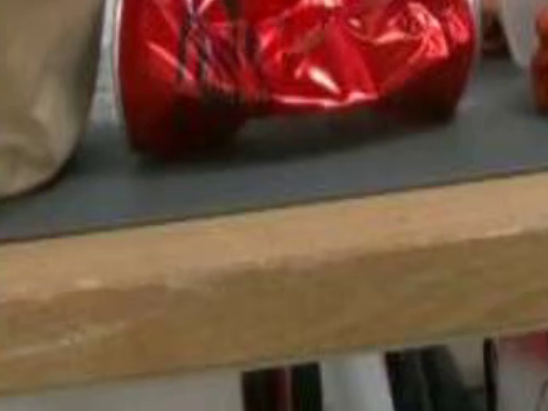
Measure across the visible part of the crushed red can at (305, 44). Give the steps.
Real size ≈ 13.0 cm
Endpoints: (116, 60), (475, 30)
Size in pixels = √((475 − 116)² + (60 − 30)²) = 360 px
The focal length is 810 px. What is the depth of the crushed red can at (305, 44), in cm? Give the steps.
Distance from the camera = focal length × real size / size in pixels = 810 × 13.0 / 360 = 29.2 cm
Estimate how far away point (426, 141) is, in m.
0.290
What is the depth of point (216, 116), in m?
0.290
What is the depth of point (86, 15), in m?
0.280
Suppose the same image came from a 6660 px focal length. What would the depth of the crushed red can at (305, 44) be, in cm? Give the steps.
Distance from the camera = focal length × real size / size in pixels = 6660 × 13.0 / 360 = 240.5 cm
